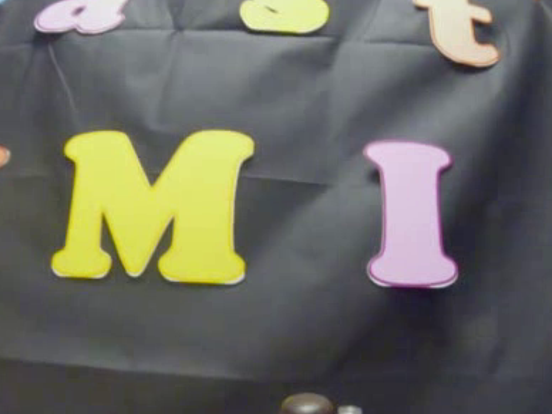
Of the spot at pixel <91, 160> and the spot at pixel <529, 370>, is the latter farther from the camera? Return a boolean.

false

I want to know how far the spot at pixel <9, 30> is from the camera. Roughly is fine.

87 cm

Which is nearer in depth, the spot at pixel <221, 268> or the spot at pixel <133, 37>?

the spot at pixel <221, 268>

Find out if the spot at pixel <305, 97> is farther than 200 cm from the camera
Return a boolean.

false

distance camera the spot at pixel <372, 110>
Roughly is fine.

83 cm

